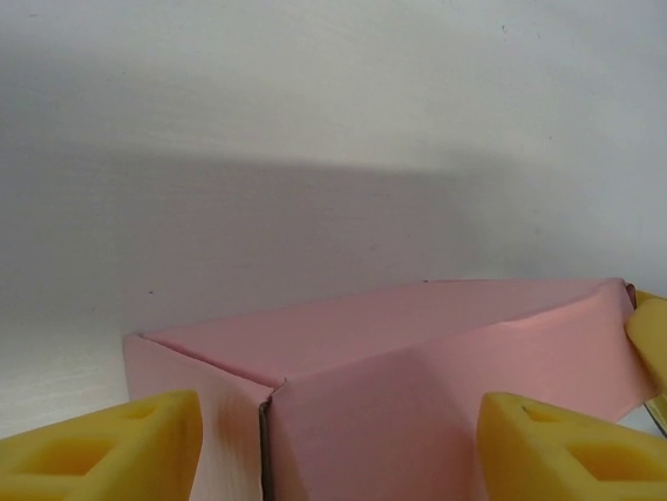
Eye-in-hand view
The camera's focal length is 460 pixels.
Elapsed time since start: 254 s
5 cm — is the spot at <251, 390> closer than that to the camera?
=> no
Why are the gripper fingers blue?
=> They're yellow, not blue.
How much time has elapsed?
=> 254 seconds have elapsed since the start.
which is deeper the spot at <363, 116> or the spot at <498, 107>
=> the spot at <498, 107>
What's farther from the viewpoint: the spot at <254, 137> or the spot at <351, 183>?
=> the spot at <351, 183>
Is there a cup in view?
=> No, there's no cup.
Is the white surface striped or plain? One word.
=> Plain
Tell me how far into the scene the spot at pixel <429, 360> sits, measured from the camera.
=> 9.8 cm
